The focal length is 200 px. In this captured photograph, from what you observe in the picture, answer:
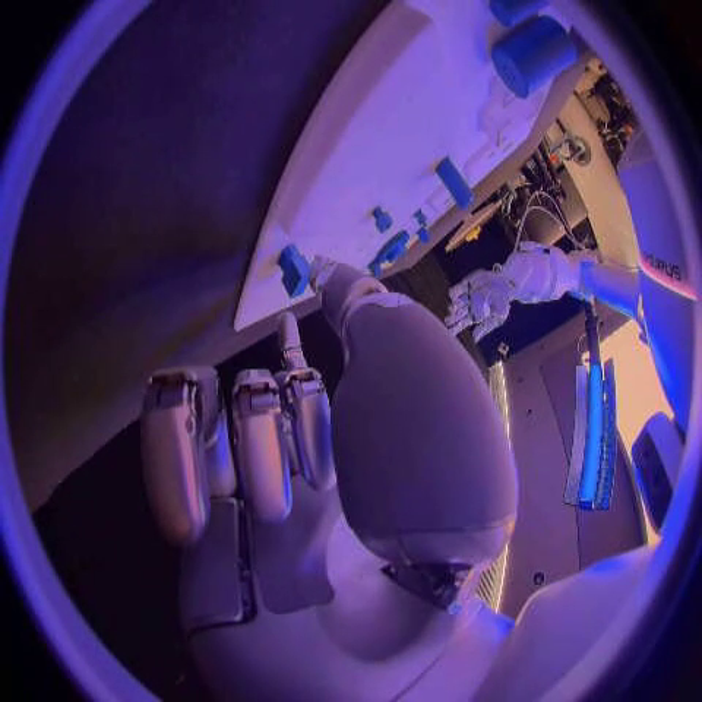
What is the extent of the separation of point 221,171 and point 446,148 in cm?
15.8

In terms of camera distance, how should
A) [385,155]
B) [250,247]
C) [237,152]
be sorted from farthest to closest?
[250,247] → [385,155] → [237,152]

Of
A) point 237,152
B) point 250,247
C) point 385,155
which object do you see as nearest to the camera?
point 237,152

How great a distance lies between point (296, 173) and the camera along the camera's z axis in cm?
7.9

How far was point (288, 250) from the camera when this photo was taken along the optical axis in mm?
130

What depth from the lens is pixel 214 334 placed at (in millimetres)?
161

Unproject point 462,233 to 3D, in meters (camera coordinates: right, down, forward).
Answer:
(0.967, -0.782, 1.353)

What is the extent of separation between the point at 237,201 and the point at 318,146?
4.4cm

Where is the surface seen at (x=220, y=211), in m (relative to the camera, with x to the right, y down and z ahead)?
(-0.061, -0.054, 0.075)

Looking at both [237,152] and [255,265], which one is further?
[255,265]

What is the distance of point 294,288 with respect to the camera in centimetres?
13.3

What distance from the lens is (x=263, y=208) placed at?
0.093m

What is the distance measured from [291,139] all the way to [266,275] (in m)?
0.089

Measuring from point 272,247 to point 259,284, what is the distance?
0.035 meters

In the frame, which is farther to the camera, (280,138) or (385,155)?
(385,155)

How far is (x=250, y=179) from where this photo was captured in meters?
0.073

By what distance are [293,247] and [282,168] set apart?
0.053 metres

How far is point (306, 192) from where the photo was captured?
0.271 feet

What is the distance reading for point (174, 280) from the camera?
82 millimetres

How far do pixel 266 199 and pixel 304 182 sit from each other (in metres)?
0.025

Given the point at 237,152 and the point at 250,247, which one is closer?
the point at 237,152

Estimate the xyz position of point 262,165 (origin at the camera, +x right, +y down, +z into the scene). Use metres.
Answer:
(-0.039, -0.069, 0.071)

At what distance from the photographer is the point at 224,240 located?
3.59 inches
